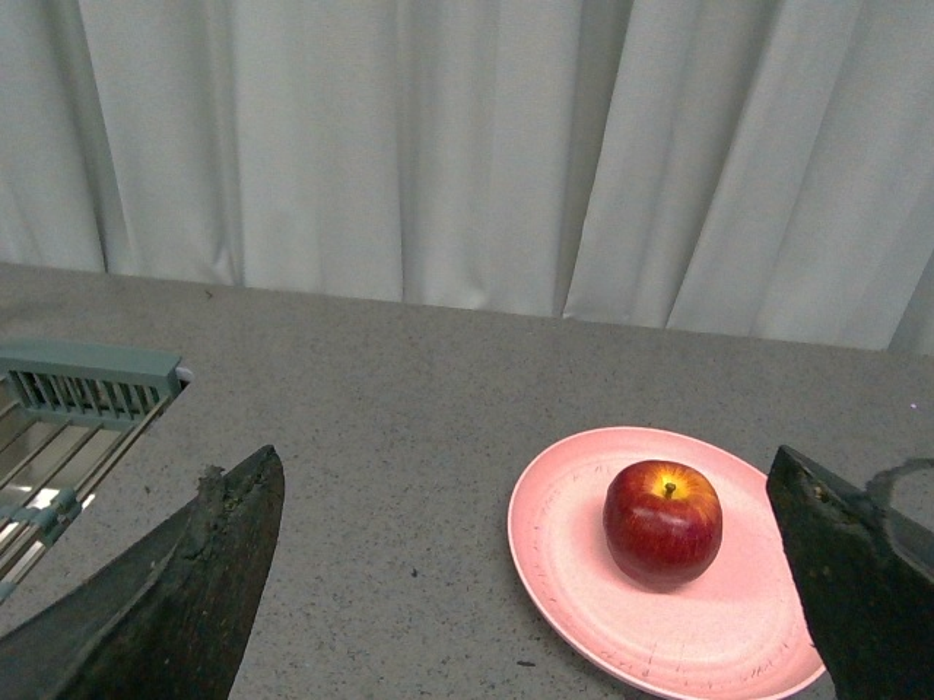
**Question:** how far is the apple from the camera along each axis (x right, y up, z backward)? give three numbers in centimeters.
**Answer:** [12.5, -9.8, -36.7]

